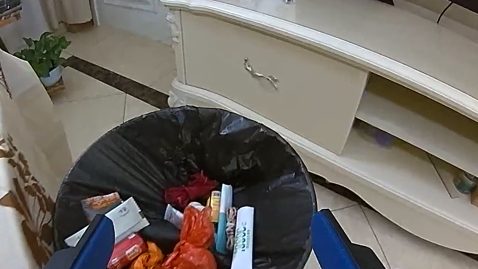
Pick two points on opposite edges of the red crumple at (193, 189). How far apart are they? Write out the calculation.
Physical size ≈ 6.4 cm
Edge pixels: (168, 204), (212, 179)
Size in pixels = √((212 − 168)² + (204 − 179)²) = 51 px
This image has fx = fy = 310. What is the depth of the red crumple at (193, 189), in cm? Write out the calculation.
Distance = focal length × physical size / size in pixels = 310 × 6.4 / 51 = 38.9 cm
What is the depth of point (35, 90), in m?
0.53
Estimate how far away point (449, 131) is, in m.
0.65
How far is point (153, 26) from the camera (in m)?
1.75
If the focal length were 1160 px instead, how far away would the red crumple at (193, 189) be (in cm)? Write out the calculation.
Distance = focal length × physical size / size in pixels = 1160 × 6.4 / 51 = 145.6 cm
